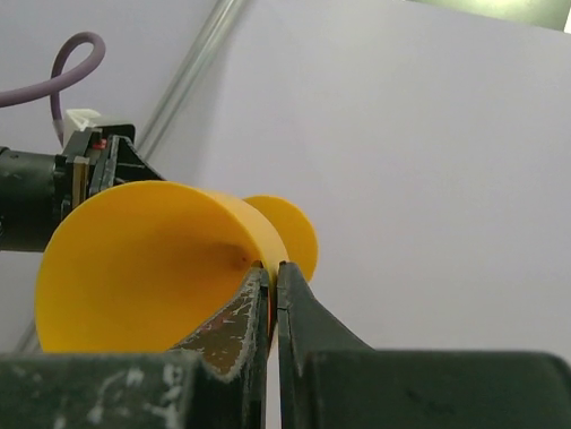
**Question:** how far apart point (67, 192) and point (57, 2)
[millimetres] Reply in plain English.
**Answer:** distance from point (67, 192) to point (57, 2) is roughly 533 mm

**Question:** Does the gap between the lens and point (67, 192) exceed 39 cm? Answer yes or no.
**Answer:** No

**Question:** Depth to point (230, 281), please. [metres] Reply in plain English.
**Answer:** Point (230, 281) has a depth from the camera of 0.200 m.

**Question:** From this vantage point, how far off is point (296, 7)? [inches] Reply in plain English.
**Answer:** From where the picture was taken, point (296, 7) is about 30.5 in away.

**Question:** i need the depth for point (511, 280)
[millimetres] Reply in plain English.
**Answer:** From where the picture was taken, point (511, 280) is about 526 mm away.

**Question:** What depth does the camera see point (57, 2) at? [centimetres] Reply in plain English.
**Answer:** From the viewpoint of this photo, point (57, 2) is 61.7 cm away.

